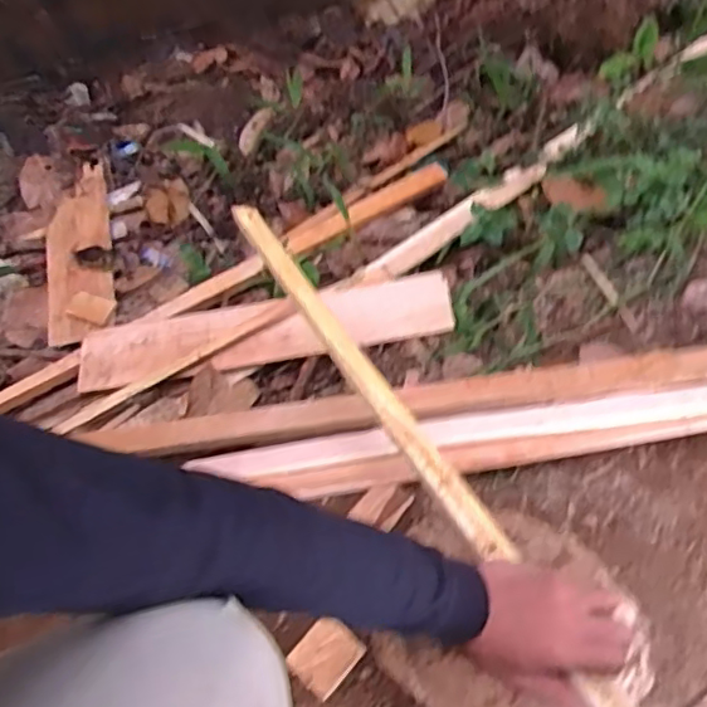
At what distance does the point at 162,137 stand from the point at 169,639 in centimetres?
122.5

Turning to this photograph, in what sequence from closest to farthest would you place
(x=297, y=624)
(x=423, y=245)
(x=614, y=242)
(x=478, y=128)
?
(x=297, y=624) < (x=614, y=242) < (x=423, y=245) < (x=478, y=128)

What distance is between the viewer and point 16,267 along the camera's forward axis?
1.197m

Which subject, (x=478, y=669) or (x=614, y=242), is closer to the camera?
(x=478, y=669)

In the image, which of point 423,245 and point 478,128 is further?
point 478,128

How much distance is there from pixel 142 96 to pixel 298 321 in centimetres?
78.6

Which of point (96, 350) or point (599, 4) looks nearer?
point (96, 350)

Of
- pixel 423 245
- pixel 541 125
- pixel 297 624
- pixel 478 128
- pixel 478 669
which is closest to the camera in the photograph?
pixel 478 669

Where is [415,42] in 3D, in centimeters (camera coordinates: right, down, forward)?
(13.4, -66.8, 153.6)

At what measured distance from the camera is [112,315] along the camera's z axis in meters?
1.136

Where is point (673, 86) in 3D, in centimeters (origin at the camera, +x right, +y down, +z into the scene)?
(46.9, -39.2, 104.9)

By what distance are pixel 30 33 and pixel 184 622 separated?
182.6 centimetres

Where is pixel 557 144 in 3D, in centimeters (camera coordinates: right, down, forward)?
(34.2, -35.0, 119.7)

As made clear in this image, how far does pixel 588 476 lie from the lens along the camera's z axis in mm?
820

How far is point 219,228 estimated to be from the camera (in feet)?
4.208

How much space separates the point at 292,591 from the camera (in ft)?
1.462

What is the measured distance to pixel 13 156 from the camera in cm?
127.7

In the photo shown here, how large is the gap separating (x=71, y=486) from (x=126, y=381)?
750 millimetres

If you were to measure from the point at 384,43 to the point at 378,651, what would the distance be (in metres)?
1.304

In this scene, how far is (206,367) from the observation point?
1.037 meters

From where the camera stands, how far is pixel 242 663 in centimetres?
37.1

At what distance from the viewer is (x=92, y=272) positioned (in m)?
1.195

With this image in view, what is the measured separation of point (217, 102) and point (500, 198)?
0.640 m
